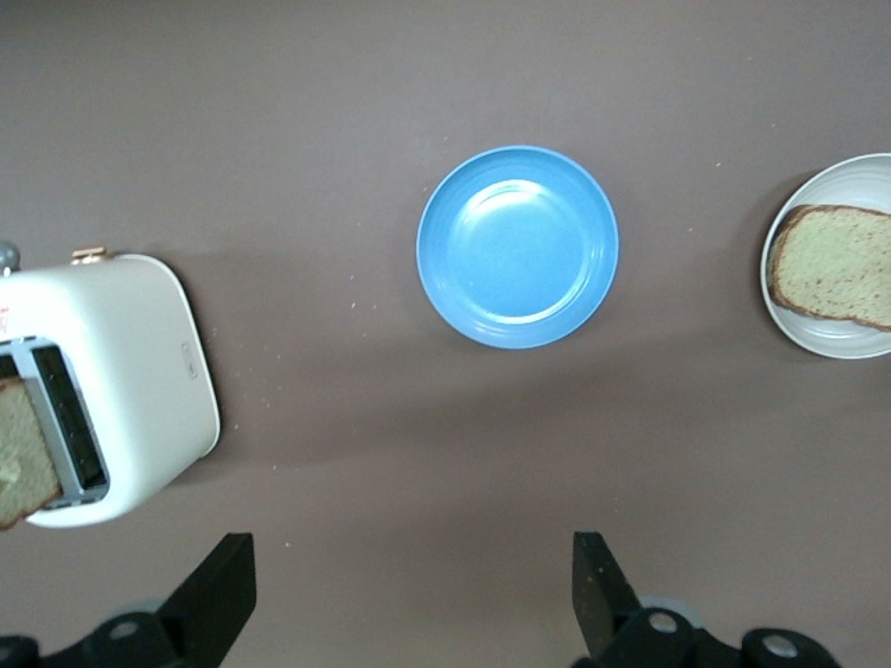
Which side is the blue plate seen at [518, 233] on compared to the toaster in the image, right or left?
Right.

For the gripper to reach the toaster, is the correct image-space direction down or up?
Up.

can you tell me if the blue plate seen at [518, 233] is down or up from the toaster in the picture?
Up.

Would 610mm of travel straight ahead put the fingertips further forward than the toaster? (Y/N)
Y.

i'm wondering: would 800mm forward take the fingertips past the blue plate seen at [518, 233]? (Y/N)
Y.

